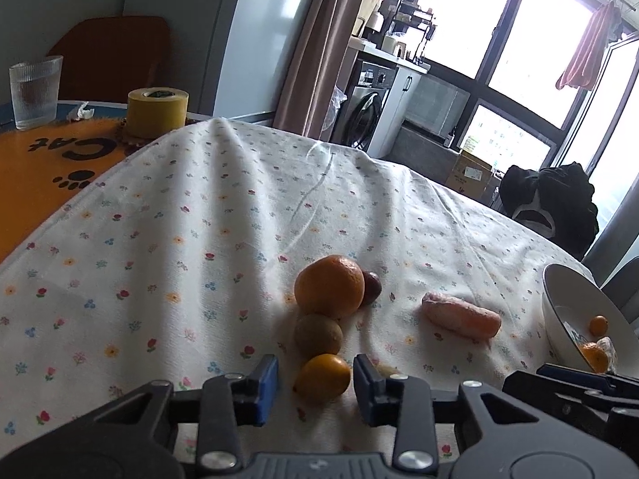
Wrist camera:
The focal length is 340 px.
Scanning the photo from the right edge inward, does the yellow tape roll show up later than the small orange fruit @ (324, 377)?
yes

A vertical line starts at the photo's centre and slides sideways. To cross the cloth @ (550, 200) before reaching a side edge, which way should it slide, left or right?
right

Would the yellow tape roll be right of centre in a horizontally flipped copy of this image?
yes

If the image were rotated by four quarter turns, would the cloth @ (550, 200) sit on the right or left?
right

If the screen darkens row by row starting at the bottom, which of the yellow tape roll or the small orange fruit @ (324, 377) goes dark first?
the small orange fruit

